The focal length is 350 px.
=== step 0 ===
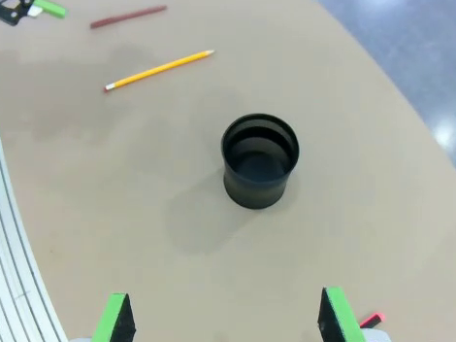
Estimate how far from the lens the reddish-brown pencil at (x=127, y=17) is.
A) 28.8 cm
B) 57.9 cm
B)
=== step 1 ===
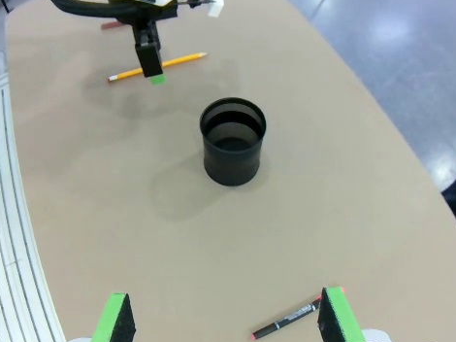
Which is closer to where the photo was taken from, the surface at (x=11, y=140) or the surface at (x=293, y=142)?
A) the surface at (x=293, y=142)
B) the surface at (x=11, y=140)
A)
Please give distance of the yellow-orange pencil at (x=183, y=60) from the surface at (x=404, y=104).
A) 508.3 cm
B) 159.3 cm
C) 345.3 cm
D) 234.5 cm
B)
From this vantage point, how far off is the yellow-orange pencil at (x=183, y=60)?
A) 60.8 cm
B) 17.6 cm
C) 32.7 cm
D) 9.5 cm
A)
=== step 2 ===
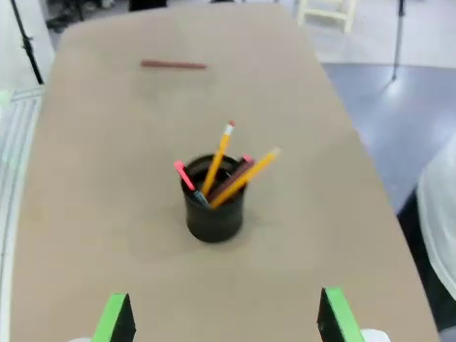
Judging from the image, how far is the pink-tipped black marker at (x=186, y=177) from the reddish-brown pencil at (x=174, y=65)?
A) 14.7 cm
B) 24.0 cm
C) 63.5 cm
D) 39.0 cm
D)
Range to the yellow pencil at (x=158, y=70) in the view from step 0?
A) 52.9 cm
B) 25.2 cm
A)
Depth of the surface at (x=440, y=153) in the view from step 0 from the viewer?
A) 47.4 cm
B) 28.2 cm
A)
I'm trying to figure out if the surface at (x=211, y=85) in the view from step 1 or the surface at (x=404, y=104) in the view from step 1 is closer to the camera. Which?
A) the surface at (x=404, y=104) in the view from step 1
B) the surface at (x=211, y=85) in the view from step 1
B)
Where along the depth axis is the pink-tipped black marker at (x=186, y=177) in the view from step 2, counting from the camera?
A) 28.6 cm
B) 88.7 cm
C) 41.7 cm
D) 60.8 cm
C)
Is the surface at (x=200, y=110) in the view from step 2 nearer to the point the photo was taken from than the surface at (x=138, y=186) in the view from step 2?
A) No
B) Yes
A)
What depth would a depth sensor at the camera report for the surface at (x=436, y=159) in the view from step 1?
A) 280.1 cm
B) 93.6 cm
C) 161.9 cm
C)
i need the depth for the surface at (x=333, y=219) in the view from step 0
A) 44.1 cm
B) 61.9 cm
A)
